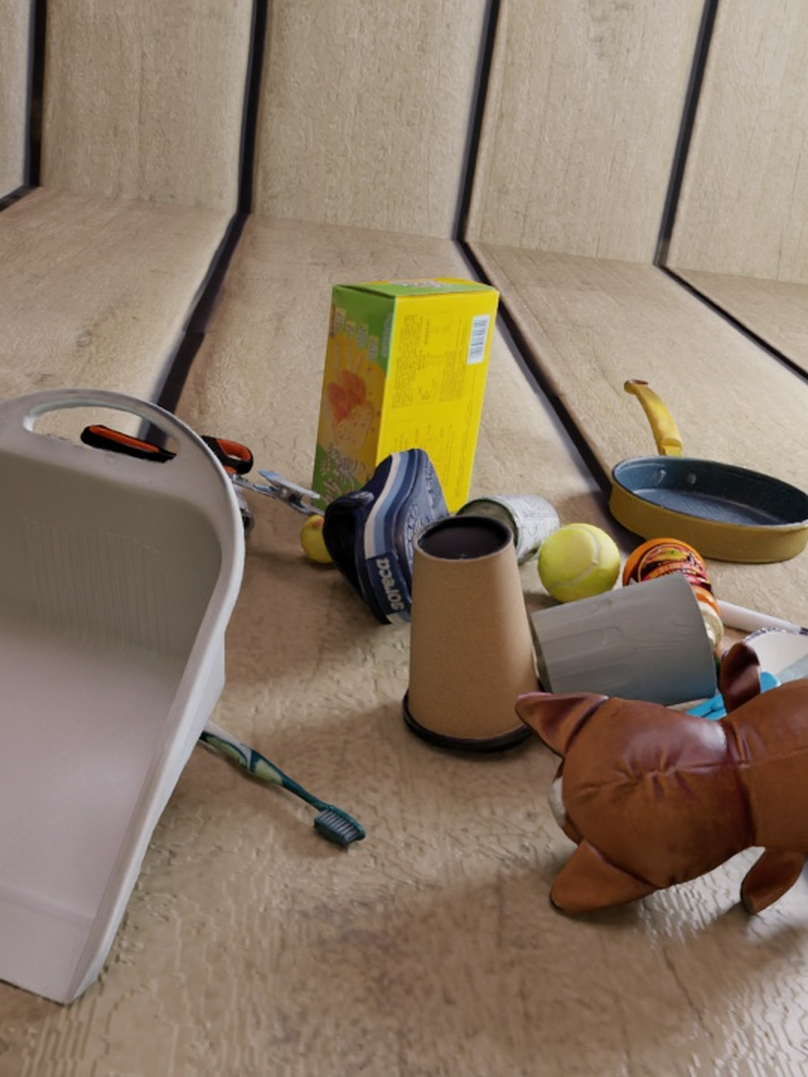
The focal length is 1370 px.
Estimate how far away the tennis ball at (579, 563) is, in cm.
108.8
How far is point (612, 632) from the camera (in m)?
0.866
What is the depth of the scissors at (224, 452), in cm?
112.4
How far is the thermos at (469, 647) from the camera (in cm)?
85.4
